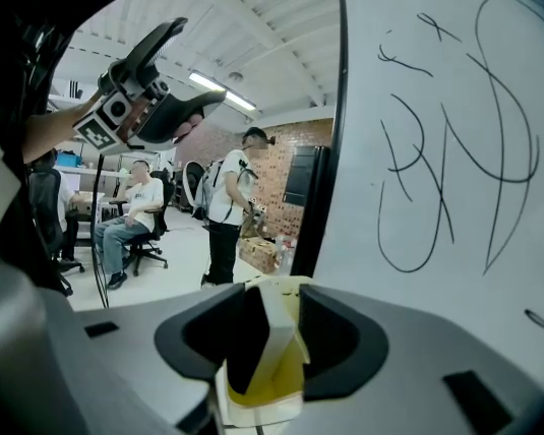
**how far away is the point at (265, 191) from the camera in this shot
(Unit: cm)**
293.1 cm

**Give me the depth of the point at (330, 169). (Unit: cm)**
17.2 cm

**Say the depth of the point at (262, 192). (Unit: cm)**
297.1 cm

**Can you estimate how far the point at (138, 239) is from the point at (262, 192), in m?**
2.176 m

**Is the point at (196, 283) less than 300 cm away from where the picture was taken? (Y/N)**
Y

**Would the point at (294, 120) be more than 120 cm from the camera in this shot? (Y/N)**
Y

